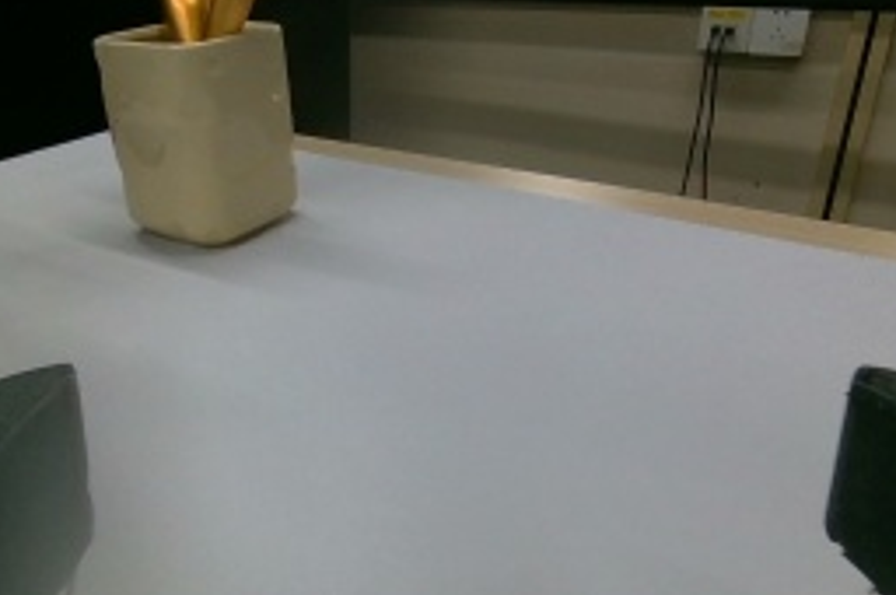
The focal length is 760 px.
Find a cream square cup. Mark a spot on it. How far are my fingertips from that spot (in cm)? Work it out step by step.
Where the fingertips would meet: pixel (446, 382), depth ≈ 11.2 cm
Cream square cup: pixel (201, 92), depth ≈ 37.9 cm
Ahead = object depth − fingertip depth = 37.9 − 11.2 = 26.7 cm
Right of the fingertips ≈ -10.1 cm
Down from the fingertips ≈ -12.9 cm
Straight-line distance = √(ahead² + right² + down²) = √(26.7² + (-10.1)² + (-12.9)²) = 31.3 cm
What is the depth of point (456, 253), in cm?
40.4
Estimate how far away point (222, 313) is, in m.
0.356
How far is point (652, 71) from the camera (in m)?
1.402
